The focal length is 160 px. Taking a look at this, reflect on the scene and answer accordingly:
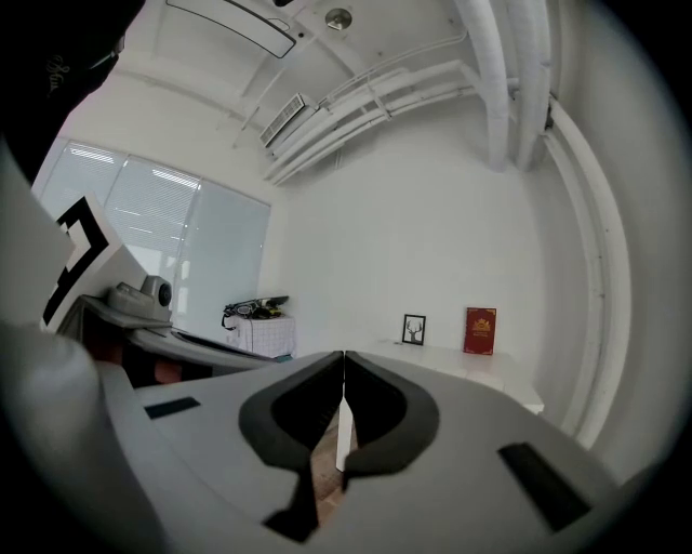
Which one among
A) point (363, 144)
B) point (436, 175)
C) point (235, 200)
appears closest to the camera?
point (436, 175)

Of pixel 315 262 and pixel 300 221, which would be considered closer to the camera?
pixel 315 262

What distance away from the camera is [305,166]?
77.77 inches

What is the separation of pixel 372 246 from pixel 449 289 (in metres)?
0.704

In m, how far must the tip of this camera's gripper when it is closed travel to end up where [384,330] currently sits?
1.195

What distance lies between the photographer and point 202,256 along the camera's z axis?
1619 mm

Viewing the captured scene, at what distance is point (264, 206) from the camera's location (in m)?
2.301

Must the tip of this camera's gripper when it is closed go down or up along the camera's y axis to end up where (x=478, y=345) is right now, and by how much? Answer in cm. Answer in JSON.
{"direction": "down", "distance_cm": 36.9}

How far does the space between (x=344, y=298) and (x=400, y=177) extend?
1.209 meters

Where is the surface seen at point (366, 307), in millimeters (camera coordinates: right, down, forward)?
(163, 288, 1336)

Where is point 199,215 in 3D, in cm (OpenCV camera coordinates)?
(-184.4, -72.1, 157.6)

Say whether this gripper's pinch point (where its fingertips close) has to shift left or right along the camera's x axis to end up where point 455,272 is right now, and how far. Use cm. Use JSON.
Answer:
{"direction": "right", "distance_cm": 72.0}

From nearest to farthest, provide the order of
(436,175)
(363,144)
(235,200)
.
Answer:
(436,175)
(363,144)
(235,200)

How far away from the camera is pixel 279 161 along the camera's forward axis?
189.9cm

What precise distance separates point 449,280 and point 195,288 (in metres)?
2.548

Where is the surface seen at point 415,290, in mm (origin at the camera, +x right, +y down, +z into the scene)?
(492, 123, 1103)

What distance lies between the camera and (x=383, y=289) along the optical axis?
1261mm

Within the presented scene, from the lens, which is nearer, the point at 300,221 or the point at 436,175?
the point at 436,175

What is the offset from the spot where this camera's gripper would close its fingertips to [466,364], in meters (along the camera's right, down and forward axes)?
(0.587, 0.386, 0.517)

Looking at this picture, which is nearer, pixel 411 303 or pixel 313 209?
pixel 411 303

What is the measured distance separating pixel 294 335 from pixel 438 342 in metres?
1.604

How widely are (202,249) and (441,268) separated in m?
2.503

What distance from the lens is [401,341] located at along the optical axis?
3.578 feet

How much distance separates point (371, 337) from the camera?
4.123ft

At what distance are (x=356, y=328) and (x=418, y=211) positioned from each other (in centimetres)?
108.6

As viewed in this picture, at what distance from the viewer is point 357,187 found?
162.0 cm

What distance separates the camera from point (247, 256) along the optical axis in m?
2.083
